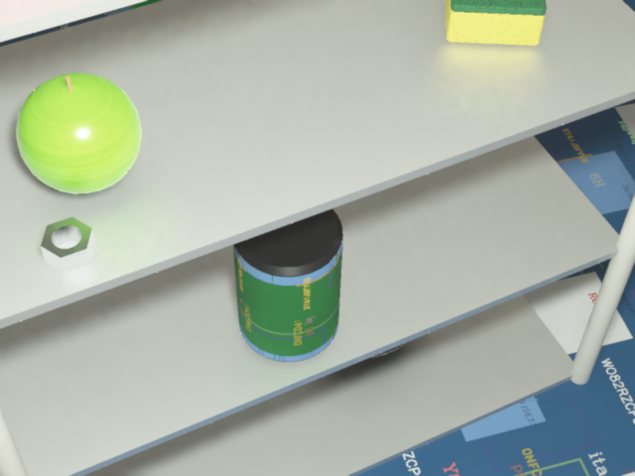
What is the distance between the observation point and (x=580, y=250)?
2.791ft

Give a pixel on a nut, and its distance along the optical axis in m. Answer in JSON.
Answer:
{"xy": [63, 235], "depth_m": 0.605}

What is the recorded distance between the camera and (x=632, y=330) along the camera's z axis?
103.7 centimetres

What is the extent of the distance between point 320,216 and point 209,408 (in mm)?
158

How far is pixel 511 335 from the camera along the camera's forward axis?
1.022 meters

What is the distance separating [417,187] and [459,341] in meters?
0.195

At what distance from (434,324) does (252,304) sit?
0.149 metres

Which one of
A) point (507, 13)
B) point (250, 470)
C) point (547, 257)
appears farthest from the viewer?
point (250, 470)

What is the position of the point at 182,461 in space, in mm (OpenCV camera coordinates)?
(-117, 194, 933)

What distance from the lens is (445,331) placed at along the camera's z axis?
1.024m

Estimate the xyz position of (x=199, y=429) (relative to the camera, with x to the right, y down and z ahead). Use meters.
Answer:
(-0.104, 0.170, 0.953)

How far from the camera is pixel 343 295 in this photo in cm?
81.9

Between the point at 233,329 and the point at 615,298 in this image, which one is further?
the point at 615,298

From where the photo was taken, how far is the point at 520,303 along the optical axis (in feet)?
3.431

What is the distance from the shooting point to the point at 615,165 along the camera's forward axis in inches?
46.31

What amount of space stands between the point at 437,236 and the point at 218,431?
0.268 m

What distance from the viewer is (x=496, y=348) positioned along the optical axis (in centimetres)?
101.2

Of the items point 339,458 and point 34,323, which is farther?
point 339,458
